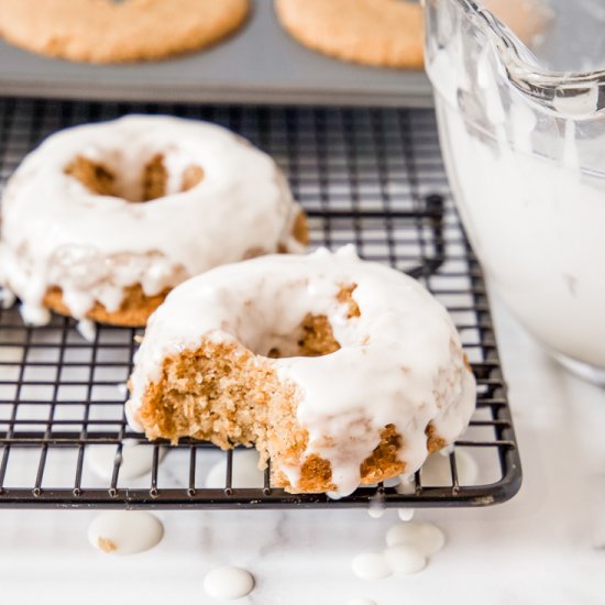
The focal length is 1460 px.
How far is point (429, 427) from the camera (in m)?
0.332
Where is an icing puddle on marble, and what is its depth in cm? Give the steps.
Location: (400, 551)
Endpoints: (355, 574), (441, 531)
Apparent size = √((441 − 355)² + (574 − 531)²) = 96 px
Physical size ≈ 2.2 cm
Distance from the camera = focal length × physical size / apparent size = 1460 × 2.2 / 96 = 33.5 cm
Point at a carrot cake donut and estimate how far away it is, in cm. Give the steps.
Location: (305, 369)
Endpoints: (136, 355), (473, 385)
Apparent size = √((473 − 136)² + (385 − 355)²) = 338 px
Physical size ≈ 7.8 cm
Distance from the camera = focal length × physical size / apparent size = 1460 × 7.8 / 338 = 33.7 cm
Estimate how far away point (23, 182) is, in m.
0.402
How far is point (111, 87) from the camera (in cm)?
45.5
